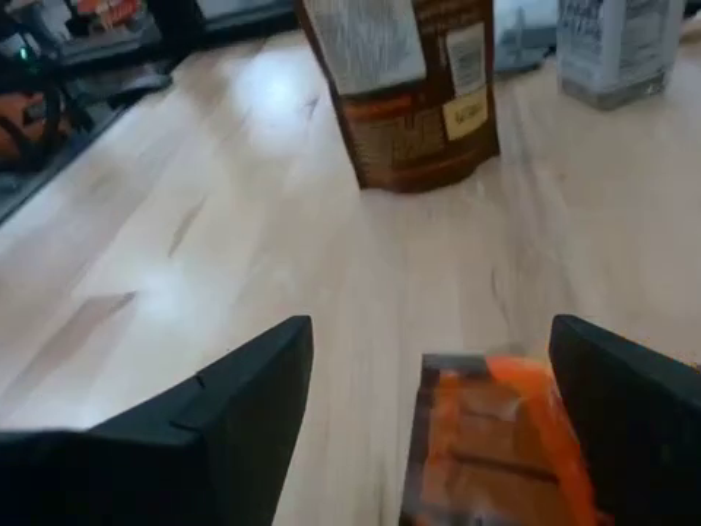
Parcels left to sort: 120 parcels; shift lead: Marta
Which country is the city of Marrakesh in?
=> Morocco
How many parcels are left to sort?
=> There are 120 parcels left to sort.
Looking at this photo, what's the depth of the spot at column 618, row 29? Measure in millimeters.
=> 197
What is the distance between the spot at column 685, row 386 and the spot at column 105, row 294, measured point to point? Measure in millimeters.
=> 219
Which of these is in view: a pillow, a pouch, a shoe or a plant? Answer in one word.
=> Pouch
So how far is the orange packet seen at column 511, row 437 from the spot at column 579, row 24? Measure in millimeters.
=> 199
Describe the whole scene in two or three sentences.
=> Two dark gripper fingers reach over a pale wooden surface, with a brown and orange item near the right finger. Further back stand a brown bag with printed labels and a clear container with writing on it. The upper left corner shows a dark, blurry background with some orange things in it.
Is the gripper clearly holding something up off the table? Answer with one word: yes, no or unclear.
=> Unclear
